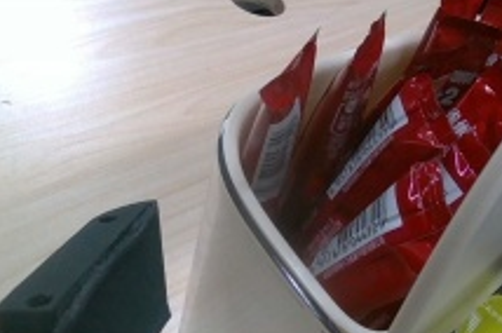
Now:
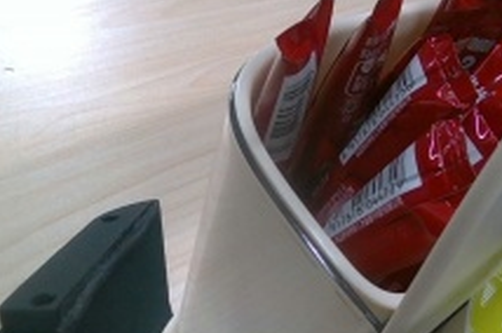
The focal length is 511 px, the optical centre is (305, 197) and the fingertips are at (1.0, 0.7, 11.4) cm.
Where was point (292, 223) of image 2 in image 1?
[277, 263]
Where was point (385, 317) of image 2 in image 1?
out of view
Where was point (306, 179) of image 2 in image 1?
[294, 213]
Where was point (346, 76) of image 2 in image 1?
[330, 115]
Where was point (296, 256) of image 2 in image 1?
[282, 292]
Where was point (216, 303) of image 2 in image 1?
out of view
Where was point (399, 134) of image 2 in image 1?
[382, 173]
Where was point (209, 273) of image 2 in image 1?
[204, 301]
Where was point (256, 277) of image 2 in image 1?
[247, 312]
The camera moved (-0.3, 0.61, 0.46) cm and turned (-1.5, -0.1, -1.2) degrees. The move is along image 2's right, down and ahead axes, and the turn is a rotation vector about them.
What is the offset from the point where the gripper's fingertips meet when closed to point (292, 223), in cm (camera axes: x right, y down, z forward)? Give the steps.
Match in image 1: (277, 263)
Lens distortion: small
With the camera's turn undone = (277, 263) rotated by (1.5, 0.1, 1.2) degrees = (277, 249)
Shift in y = 249 - 223 = 26 px
Pixels from centre = 249 - 197 = 52 px
Depth = (focal length * move down - pixels from centre * move ahead) / shift = (511 * 0.61 - 52 * 0.46) / 26 = (311.71 - 23.92) / 26 = 287.79 / 26 = 11.1 cm
Right of the camera = (x - centre x) * depth / focal length = (292 - 305) * 11.1 / 511 = -0.3 cm
Down from the camera = (y - centre y) * depth / focal length = (223 - 197) * 11.1 / 511 = 0.6 cm
Offset = (right, down, depth) - fingertips = (-0.3, 0.6, 11.1) - (1.0, 0.7, 11.4) = (-1.3, -0.1, -0.3) cm
Would closing now pinch that exact spot? yes
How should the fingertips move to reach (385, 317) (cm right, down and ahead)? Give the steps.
Match in image 1: out of view, so can't triangulate
Estimated depth ~ 9.6 cm
Right of the camera = (x - centre x) * depth / focal length = (385 - 305) * 9.6 / 511 = 1.5 cm
Down from the camera = (y - centre y) * depth / focal length = (317 - 197) * 9.6 / 511 = 2.3 cm
Offset = (right, down, depth) - fingertips = (1.5, 2.3, 9.6) - (1.0, 0.7, 11.4) = (0.5, 1.6, -1.8) cm
Would closing now pinch that exact spot? yes
